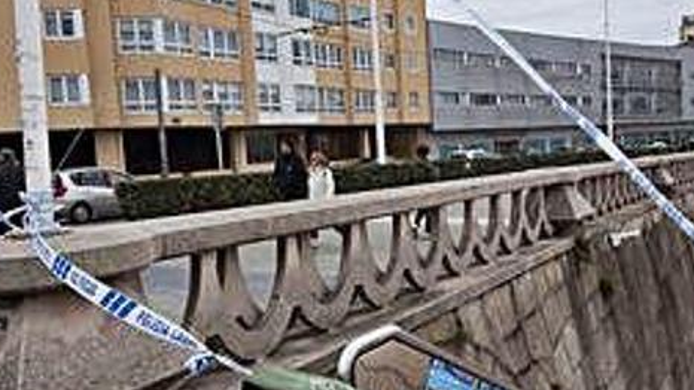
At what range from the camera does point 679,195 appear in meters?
18.7

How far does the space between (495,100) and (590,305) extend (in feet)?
188

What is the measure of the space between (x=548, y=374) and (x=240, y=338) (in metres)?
4.92

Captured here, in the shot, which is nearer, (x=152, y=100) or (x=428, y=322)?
(x=428, y=322)

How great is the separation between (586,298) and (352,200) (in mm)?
5832

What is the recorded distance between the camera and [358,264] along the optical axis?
6.26 m

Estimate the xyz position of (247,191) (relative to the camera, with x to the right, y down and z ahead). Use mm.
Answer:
(-2379, -82, 20335)

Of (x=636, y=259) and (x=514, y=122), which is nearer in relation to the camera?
(x=636, y=259)

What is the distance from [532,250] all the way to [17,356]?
22.3ft

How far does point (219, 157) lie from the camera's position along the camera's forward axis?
35.0 metres

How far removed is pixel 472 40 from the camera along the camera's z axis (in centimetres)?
6511

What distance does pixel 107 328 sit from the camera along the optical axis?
162 inches

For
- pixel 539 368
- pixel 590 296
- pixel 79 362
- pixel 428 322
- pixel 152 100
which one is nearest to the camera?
pixel 79 362

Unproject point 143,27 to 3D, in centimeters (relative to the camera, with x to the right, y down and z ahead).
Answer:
(-857, -708, 3610)

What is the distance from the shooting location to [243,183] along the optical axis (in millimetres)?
20521

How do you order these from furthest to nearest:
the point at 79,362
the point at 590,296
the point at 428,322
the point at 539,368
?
the point at 590,296
the point at 539,368
the point at 428,322
the point at 79,362

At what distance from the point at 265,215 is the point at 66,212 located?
18.4 metres

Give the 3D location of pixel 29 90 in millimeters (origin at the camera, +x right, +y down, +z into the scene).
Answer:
(-1807, -595, 4881)

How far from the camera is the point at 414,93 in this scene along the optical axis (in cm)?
5362

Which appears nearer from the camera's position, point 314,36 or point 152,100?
point 152,100

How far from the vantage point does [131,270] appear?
424 centimetres

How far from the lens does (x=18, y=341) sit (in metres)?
3.86

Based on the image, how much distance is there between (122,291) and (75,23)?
32822mm
